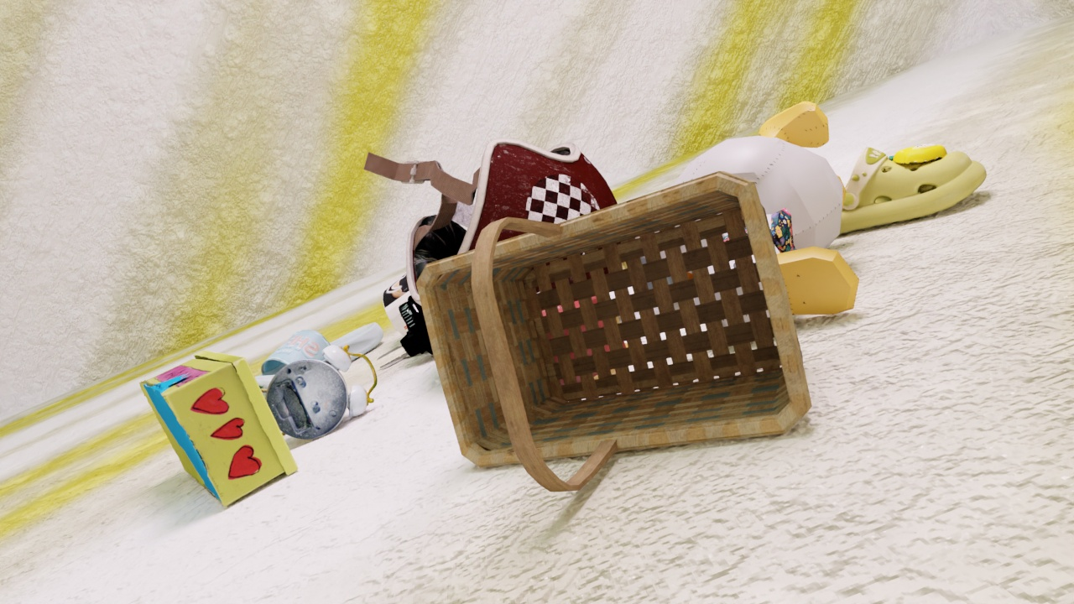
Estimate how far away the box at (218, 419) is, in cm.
76.9
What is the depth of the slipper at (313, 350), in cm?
116.7
